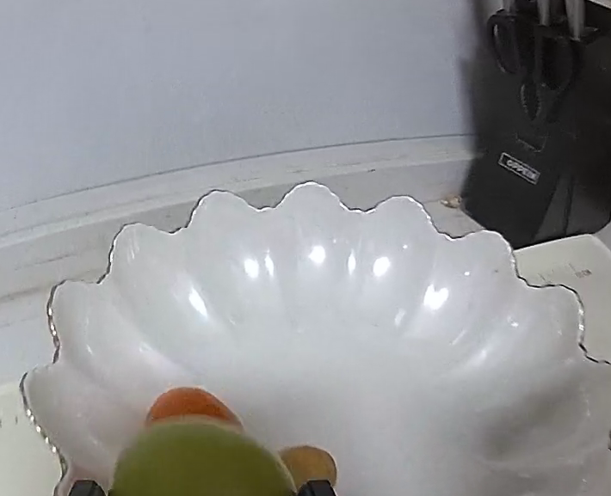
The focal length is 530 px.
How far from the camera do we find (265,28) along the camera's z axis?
0.354m

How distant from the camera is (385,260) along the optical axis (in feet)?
1.102

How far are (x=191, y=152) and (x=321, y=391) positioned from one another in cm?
19.5

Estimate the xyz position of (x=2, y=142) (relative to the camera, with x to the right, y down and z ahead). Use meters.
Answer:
(-0.187, -0.076, 0.295)

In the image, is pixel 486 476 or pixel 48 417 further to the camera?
pixel 486 476

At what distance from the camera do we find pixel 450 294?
1.066 ft

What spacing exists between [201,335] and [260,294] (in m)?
0.046

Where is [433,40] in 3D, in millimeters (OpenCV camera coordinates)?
(116, -183, 431)

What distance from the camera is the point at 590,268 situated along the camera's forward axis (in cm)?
45.4

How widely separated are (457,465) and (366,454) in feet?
0.164

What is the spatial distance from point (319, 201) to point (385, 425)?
146 mm

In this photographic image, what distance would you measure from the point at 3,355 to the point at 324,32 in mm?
320

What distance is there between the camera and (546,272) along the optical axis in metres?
0.434

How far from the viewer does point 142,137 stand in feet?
1.144

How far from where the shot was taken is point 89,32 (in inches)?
11.50

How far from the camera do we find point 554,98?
0.383 meters

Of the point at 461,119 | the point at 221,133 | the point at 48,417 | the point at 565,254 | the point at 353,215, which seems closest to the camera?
the point at 48,417

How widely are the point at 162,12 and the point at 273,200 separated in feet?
0.539

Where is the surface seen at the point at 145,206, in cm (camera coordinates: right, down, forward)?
(-11.2, -3.1, 36.3)

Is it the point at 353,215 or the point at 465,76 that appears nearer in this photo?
the point at 353,215

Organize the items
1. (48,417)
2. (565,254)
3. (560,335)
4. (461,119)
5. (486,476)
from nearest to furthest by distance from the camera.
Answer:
(48,417), (486,476), (560,335), (565,254), (461,119)

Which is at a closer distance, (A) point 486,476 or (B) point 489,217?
(A) point 486,476

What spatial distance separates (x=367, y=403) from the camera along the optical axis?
282 millimetres
